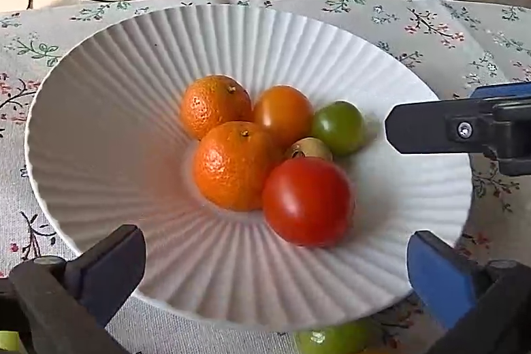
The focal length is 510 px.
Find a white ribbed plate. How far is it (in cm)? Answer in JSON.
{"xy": [107, 146], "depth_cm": 22.7}
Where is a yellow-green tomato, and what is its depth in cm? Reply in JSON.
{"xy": [327, 346], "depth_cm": 18.0}
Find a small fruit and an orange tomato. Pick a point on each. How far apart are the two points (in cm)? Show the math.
Small fruit: pixel (214, 100), depth: about 24.3 cm
Orange tomato: pixel (282, 109), depth: about 25.3 cm
Offset across the image: about 3.3 cm
Depth offset = 25.3 - 24.3 = 1.0 cm
Straight-line distance = sqrt(offset across the image^2 + depth offset^2) = sqrt(3.3^2 + 1.0^2) = 3.4 cm
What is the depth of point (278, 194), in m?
0.198
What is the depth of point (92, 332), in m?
0.072
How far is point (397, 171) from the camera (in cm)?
24.5
